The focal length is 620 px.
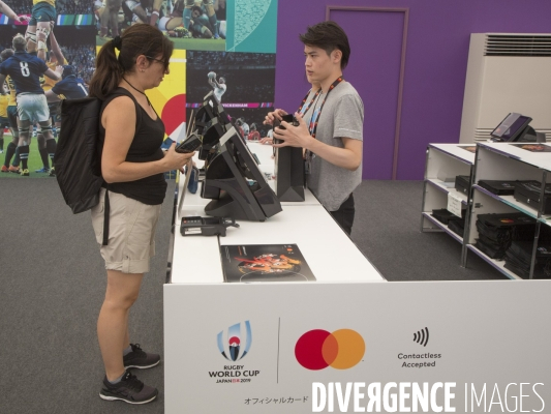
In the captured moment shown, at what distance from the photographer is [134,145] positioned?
7.30 ft

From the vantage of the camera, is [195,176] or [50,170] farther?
[50,170]

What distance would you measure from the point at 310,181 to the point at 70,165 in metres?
1.14

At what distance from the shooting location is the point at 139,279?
2.43 meters

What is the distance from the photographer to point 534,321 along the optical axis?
1.94 meters

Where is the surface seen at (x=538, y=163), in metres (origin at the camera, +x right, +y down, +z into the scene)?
(1.50, -0.25, 3.55)

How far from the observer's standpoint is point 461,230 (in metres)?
4.55

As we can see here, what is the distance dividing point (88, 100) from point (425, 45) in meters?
5.18

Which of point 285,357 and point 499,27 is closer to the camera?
point 285,357

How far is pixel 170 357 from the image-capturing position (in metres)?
1.89

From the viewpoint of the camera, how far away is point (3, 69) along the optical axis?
6229 mm

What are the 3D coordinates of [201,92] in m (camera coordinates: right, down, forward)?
(-0.79, -1.21, 6.51)

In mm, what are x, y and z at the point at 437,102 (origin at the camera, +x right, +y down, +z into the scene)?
(1781, -1140, 6795)

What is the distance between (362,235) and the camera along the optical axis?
5045mm

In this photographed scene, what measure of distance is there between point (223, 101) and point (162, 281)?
10.2ft

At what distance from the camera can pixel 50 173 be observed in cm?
653

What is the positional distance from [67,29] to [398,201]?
12.3 feet

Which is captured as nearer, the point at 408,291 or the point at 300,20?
the point at 408,291

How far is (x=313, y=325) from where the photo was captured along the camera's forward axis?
190 cm

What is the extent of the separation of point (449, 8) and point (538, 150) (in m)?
3.16

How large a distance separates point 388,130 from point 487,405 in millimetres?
5087

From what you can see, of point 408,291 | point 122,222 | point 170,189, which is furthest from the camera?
point 170,189

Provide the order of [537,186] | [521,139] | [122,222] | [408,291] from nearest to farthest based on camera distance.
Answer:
[408,291] < [122,222] < [537,186] < [521,139]
